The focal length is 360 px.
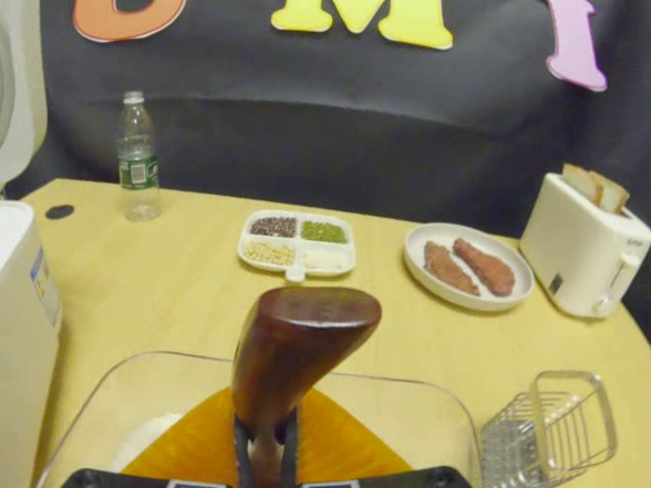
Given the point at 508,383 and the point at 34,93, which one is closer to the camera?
the point at 34,93

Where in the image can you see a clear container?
(171, 370)

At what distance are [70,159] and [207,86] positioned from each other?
37.2 cm

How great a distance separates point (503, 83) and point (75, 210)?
852mm

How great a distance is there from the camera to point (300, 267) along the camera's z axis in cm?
42.2

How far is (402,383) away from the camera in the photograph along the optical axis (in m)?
0.29

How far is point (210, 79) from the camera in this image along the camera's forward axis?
57.7 centimetres

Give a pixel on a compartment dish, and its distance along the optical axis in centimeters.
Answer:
[296, 242], 47.6 centimeters

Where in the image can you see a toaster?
(586, 245)

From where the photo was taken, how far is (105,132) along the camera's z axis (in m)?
0.60

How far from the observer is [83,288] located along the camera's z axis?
1.079 feet

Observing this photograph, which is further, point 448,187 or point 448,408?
point 448,187

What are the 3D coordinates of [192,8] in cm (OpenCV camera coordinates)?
(-22.8, -52.3, 50.4)

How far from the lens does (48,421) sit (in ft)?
0.58

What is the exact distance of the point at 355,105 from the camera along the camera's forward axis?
2.002 feet

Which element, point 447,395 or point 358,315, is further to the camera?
point 447,395

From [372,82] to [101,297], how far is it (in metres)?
0.59

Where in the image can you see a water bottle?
[136, 156]

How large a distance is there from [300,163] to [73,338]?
0.52m

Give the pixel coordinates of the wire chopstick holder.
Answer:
(548, 432)

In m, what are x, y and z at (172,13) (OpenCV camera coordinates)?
(-0.270, -0.517, 0.503)

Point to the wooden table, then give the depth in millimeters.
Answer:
(171, 283), 368 millimeters

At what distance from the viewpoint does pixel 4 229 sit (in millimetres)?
170
